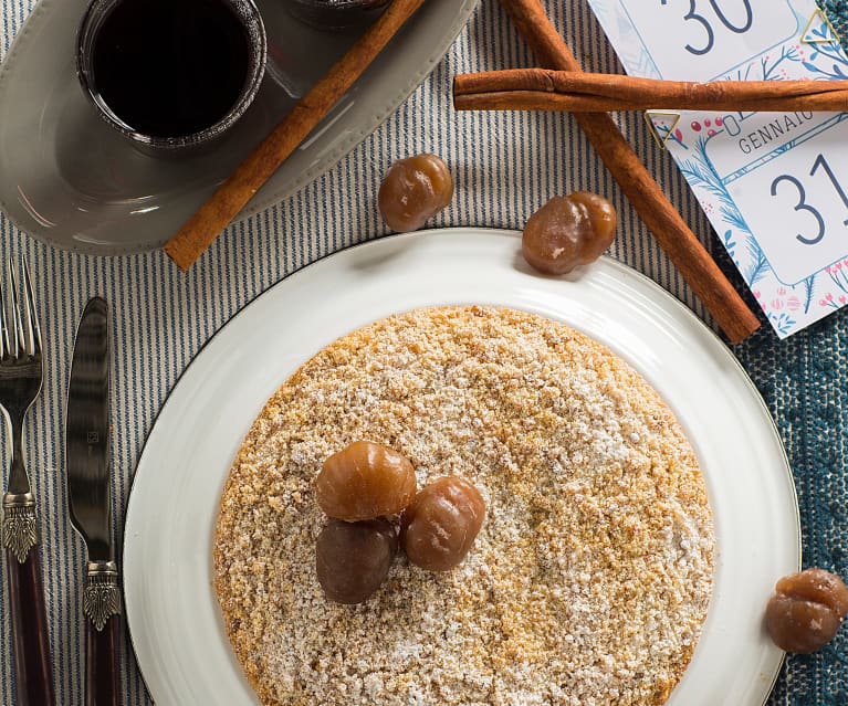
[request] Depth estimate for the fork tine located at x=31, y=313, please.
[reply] ~50.9 centimetres
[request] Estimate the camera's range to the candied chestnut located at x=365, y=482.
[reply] ~44.4 centimetres
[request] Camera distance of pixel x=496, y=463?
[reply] ~47.7 centimetres
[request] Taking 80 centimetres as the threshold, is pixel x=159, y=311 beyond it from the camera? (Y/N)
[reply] N
